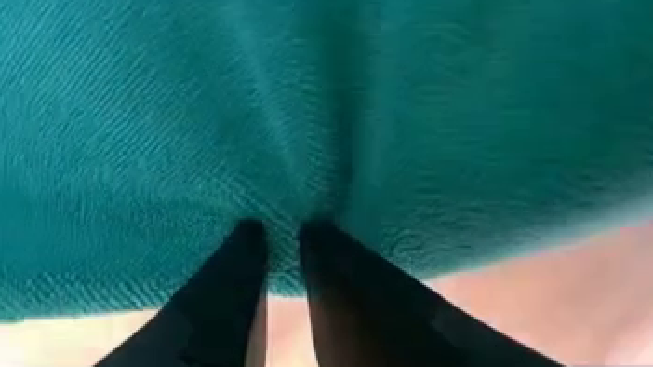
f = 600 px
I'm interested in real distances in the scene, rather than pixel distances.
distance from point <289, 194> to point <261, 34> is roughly 3.1 cm
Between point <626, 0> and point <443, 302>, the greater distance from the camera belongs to point <626, 0>.
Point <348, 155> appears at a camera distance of 11.5 cm.
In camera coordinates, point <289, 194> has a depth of 11.7 cm.
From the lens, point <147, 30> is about 10.3 cm away.
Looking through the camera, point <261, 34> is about 10.5 cm away.
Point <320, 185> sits 11.7 cm from the camera.
